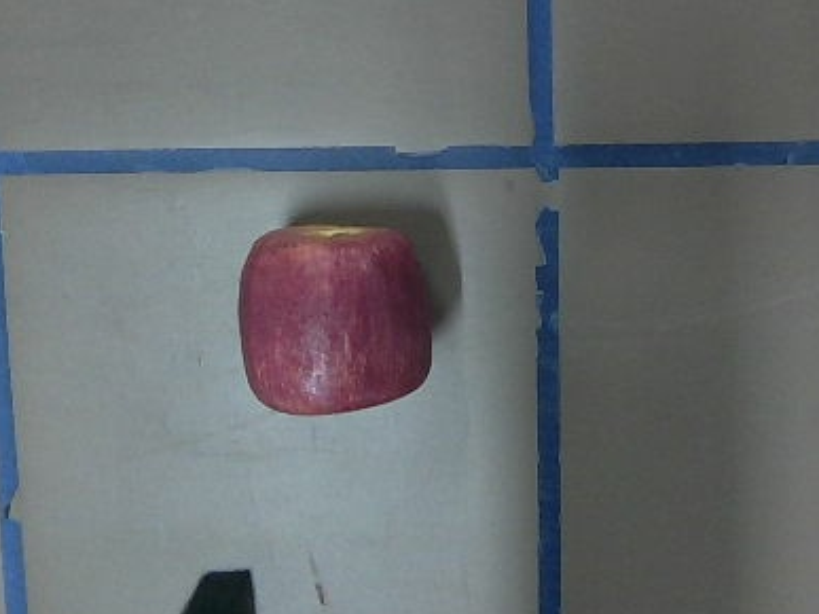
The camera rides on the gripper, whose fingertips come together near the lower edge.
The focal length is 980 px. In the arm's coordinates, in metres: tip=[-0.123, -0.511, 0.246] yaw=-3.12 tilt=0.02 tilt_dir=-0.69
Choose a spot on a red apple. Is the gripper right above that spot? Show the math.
Red apple: at (333, 305)
Spot straight below the gripper: (517, 307)
Gap right in the picture ≈ -0.067 m
Gap up in the picture ≈ 0.014 m
Picture right, in the arm's axes = (cos(yaw), sin(yaw)) = (cos(-3.12), sin(-3.12)) = (-1.000, -0.022)
Picture up, in the arm's axes = (-sin(yaw), cos(yaw)) = (0.022, -1.000)
Move = gap right × picture right + gap up × picture up = -0.067 × (-1.000, -0.022) + 0.014 × (0.022, -1.000) = (0.067, -0.013) m
Target = tip + move = (-0.123, -0.511) + (0.067, -0.013) = (-0.056, -0.524) m
Distance to move = √(0.067² + (-0.013)²) = 0.068 m
Lined up (within 0.02 m)? 0.068 ≥ 0.02, so no
